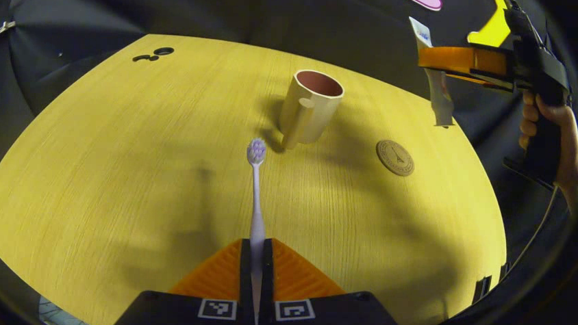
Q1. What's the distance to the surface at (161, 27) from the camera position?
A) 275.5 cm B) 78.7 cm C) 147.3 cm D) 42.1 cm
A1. D) 42.1 cm

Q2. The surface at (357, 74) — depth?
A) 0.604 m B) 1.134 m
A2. A) 0.604 m

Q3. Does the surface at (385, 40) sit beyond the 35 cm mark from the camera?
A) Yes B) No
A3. A) Yes

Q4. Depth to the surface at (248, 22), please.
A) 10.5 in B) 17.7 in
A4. B) 17.7 in

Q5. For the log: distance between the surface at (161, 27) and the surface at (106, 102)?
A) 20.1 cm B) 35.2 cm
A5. B) 35.2 cm

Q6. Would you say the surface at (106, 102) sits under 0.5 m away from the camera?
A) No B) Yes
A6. B) Yes

